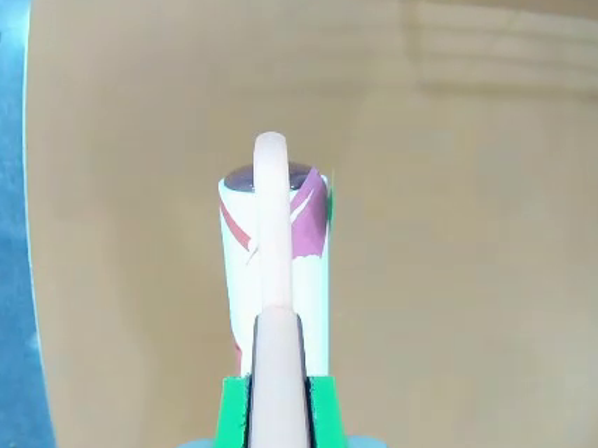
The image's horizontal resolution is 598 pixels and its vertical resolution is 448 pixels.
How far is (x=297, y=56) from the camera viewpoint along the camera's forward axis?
41.8 centimetres

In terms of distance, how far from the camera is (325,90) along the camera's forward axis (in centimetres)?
42.1

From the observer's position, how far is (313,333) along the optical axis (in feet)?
0.63

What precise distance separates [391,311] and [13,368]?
123.3 centimetres

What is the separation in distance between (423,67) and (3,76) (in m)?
1.20

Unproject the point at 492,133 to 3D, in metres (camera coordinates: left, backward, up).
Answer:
(-0.172, -0.429, 0.083)

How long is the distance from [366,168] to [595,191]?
0.23 metres

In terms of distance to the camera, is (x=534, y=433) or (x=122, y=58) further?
(x=534, y=433)

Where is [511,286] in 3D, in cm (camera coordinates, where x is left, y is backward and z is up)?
(-19.7, -43.9, -5.4)

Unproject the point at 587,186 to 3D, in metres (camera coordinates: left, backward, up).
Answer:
(-0.277, -0.436, 0.041)

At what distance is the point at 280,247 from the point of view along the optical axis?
0.528 feet

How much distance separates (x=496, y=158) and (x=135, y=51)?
331 mm

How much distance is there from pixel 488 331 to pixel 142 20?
418 mm

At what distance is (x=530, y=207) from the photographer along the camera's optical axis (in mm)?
435

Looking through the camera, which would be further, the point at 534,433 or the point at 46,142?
the point at 534,433

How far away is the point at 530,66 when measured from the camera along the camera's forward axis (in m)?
0.43

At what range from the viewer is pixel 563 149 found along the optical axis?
1.418 ft

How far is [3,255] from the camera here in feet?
3.97

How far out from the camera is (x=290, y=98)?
42.1 cm

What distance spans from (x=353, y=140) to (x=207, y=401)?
0.26 m
